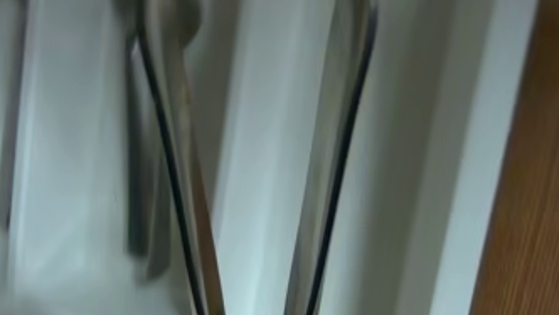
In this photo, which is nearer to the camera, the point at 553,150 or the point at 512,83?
the point at 512,83

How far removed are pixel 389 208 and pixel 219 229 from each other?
8.9cm

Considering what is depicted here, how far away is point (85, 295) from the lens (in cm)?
30.4

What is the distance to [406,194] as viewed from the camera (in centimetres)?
26.9

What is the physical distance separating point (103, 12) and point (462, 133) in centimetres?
19.3

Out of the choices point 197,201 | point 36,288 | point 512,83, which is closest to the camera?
point 512,83

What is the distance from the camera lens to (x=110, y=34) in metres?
0.295

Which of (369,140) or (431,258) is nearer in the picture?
(431,258)

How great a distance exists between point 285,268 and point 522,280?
0.118 m

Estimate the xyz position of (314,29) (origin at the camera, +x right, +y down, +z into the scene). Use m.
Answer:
(0.017, -0.063, 0.278)

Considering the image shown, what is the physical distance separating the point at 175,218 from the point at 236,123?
2.40 inches

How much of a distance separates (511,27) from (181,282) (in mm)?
202

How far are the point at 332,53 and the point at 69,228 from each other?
0.563ft

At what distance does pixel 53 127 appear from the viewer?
0.274 m

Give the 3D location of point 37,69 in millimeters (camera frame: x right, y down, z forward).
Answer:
(-116, -42, 260)

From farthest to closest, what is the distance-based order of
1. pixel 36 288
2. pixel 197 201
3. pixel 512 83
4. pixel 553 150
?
pixel 36 288 > pixel 197 201 > pixel 553 150 > pixel 512 83

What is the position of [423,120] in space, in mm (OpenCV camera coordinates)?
(69, -18, 269)

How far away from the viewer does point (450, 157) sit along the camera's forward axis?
23.2 centimetres

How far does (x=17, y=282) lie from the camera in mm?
312

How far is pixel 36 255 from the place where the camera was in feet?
0.995

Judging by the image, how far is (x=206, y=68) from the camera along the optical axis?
28.5 centimetres

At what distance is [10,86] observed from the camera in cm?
30.4

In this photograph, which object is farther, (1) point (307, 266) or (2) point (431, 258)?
(1) point (307, 266)
